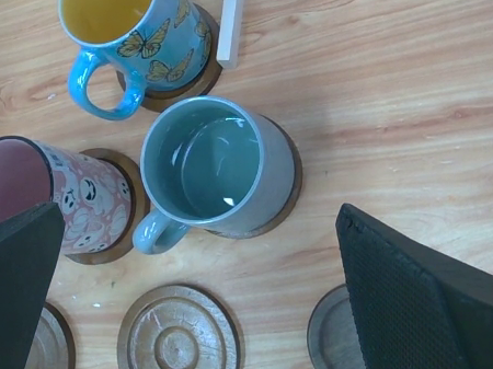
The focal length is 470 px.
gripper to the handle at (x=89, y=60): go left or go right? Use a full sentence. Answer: With respect to the fingers, the handle at (x=89, y=60) is located on the left.
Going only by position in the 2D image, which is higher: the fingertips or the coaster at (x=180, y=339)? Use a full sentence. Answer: In the 2D image, the fingertips appear higher than the coaster at (x=180, y=339).
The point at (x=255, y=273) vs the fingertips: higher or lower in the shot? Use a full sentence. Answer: The point at (x=255, y=273) is lower in the shot.
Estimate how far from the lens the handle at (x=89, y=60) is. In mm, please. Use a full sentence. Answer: From the lens, the handle at (x=89, y=60) is about 349 mm away.
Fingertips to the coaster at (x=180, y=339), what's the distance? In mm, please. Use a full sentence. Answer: From the fingertips, the distance to the coaster at (x=180, y=339) comes to 287 mm.
